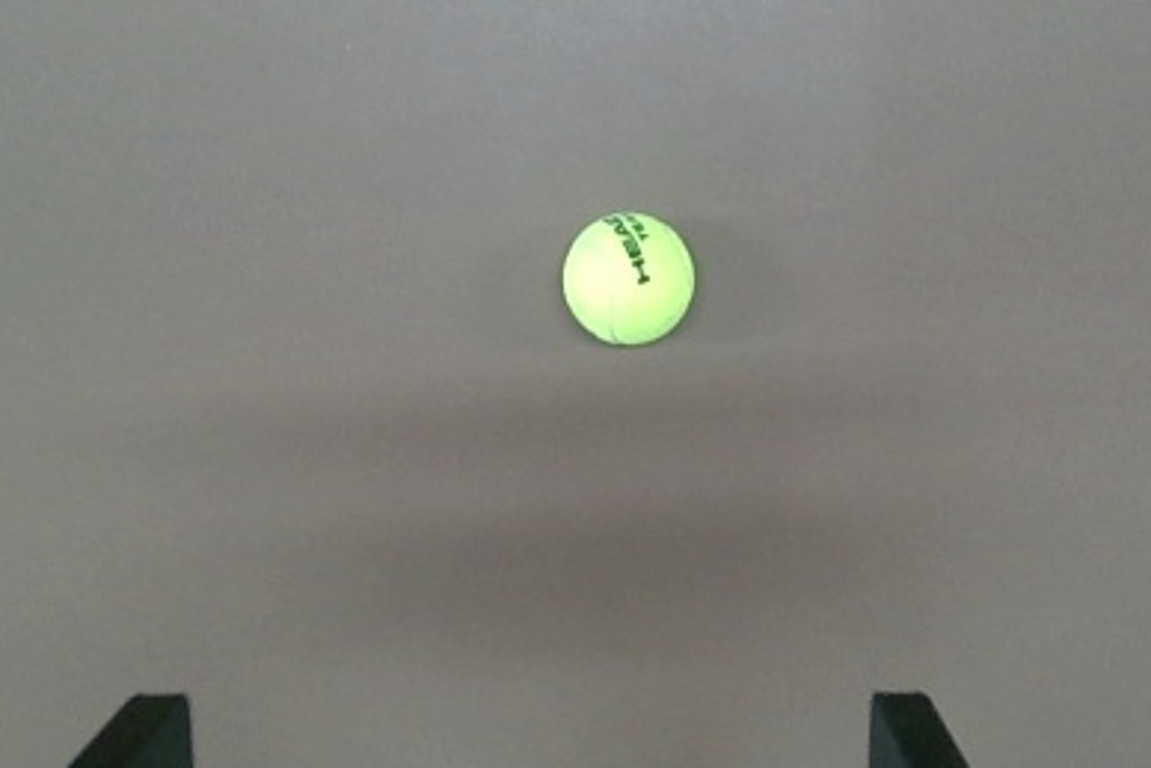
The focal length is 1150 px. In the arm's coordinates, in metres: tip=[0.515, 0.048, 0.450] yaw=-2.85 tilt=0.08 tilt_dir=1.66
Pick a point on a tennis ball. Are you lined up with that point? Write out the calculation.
Tennis ball: at (630, 277)
Where the gripper would land: (600, 270)
Error right in the picture ~ 0.014 m
Error up in the picture ~ -0.003 m
Picture right, in the arm's axes = (cos(yaw), sin(yaw)) = (cos(-2.85), sin(-2.85)) = (-0.958, -0.287)
Picture up, in the arm's axes = (-sin(yaw), cos(yaw)) = (0.287, -0.958)
Move = error right * picture right + error up * picture up = 0.014 * (-0.958, -0.287) + (-0.003) * (0.287, -0.958) = (-0.014, -0.001) m
Goal = tip + move = (0.515, 0.048) + (-0.014, -0.001) = (0.501, 0.047) m
Length of the move = sqrt((-0.014)**2 + (-0.001)**2) = 0.014 m
Lined up (within 0.02 m)? 0.014 < 0.02, so yes
